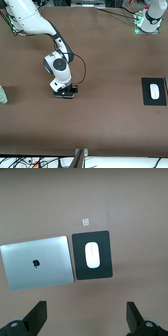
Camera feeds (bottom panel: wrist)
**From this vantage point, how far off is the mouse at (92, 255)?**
592 mm

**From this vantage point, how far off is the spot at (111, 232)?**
575 mm

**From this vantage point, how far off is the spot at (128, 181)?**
544 mm

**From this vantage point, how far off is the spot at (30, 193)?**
596 mm

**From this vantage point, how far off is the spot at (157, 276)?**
572 mm

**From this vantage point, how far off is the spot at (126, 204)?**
555 mm

